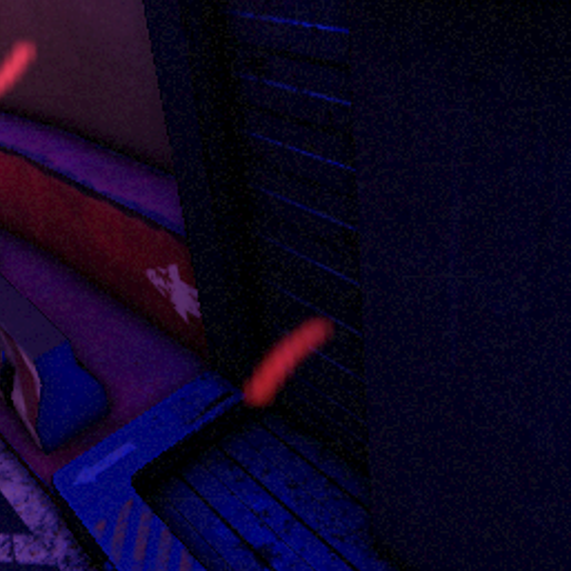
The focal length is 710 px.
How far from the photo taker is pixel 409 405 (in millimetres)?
3697

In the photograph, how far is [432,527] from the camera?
4.10 metres

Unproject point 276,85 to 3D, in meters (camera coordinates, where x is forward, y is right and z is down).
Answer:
(3.73, -0.06, -1.07)

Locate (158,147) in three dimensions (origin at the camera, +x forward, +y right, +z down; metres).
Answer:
(5.98, -1.11, -1.20)

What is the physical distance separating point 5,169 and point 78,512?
4.05 m

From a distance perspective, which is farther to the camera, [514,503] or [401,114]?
[514,503]

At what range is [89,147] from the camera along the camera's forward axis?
6.66 metres

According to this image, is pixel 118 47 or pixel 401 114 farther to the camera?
pixel 118 47

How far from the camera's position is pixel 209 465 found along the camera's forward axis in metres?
5.16

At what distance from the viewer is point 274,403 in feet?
18.1

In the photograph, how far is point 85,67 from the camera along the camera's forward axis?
614cm

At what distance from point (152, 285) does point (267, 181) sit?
2.23 metres

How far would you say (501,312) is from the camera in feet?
9.74

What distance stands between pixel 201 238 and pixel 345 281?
1055 mm

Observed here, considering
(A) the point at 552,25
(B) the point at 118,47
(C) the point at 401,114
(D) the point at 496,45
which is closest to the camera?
(A) the point at 552,25

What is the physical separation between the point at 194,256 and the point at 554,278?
2.66 meters

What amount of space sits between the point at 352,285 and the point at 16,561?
2.97 meters

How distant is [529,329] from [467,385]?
1.64ft

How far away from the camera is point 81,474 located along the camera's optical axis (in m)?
4.82

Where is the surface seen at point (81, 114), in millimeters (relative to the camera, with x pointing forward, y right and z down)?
(6639, -2018, -1697)

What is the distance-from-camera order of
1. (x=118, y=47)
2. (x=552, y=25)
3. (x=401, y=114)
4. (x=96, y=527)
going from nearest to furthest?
1. (x=552, y=25)
2. (x=401, y=114)
3. (x=96, y=527)
4. (x=118, y=47)

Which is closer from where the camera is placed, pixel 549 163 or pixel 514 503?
pixel 549 163

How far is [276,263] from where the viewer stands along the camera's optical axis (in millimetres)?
4577
